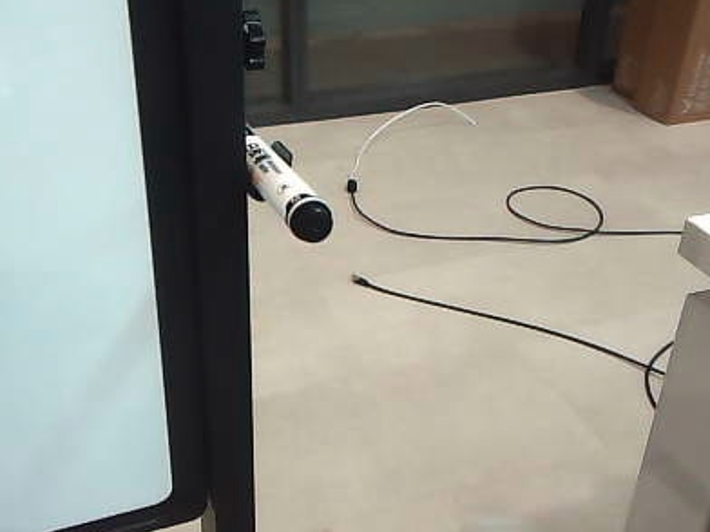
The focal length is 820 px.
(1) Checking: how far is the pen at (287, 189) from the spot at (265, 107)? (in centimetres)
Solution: 232.5 centimetres
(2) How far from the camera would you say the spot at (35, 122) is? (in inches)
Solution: 11.1 inches
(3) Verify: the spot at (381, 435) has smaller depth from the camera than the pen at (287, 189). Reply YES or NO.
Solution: NO
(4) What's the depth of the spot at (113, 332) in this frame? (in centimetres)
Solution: 33.6 centimetres
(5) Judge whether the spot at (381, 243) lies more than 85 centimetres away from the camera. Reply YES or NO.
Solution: YES
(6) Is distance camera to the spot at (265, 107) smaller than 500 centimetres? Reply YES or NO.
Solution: YES
